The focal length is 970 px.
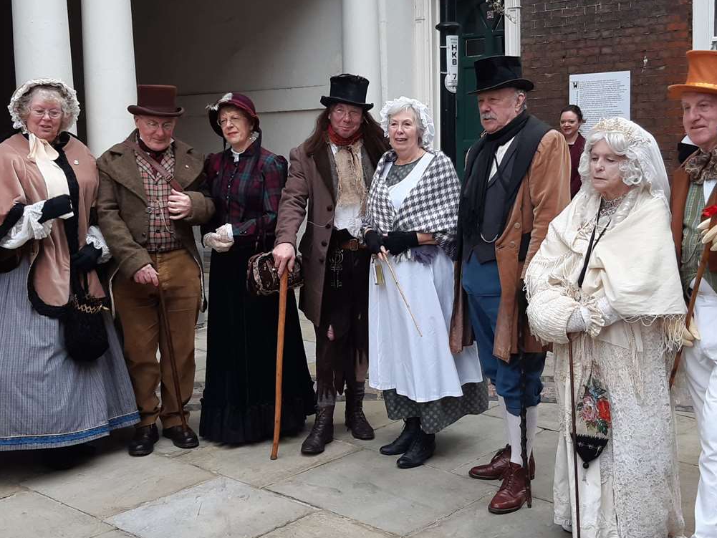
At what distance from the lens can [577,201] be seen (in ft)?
12.2

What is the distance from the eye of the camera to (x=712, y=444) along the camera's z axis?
333 centimetres

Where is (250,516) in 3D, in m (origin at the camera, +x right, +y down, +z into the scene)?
(-0.48, 1.08, 4.26)

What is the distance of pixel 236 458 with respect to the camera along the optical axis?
503 centimetres

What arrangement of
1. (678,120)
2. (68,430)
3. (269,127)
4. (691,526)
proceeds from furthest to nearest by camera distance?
(269,127), (678,120), (68,430), (691,526)

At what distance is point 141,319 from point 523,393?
7.01 ft

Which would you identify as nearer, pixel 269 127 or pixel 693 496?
pixel 693 496

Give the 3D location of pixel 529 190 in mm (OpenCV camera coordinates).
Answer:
(736, -336, 4168)

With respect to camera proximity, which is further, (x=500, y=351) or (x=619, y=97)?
(x=619, y=97)

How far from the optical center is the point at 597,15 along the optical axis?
9260 millimetres

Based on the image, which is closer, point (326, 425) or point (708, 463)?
point (708, 463)

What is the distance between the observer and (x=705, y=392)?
11.4 feet

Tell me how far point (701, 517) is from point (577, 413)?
564 mm

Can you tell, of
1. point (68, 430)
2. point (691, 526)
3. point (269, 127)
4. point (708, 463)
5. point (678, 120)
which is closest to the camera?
point (708, 463)

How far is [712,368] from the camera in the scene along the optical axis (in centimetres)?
346

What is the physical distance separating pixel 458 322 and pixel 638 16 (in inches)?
218

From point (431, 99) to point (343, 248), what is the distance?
5938 mm

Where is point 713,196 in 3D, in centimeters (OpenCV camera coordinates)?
(127, -26, 349)

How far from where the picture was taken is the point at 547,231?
13.1ft

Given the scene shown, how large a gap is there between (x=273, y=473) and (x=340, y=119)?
1823mm

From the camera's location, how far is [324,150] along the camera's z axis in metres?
5.08

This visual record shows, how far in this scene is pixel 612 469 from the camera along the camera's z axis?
3.57 metres

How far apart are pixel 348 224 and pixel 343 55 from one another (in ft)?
17.6
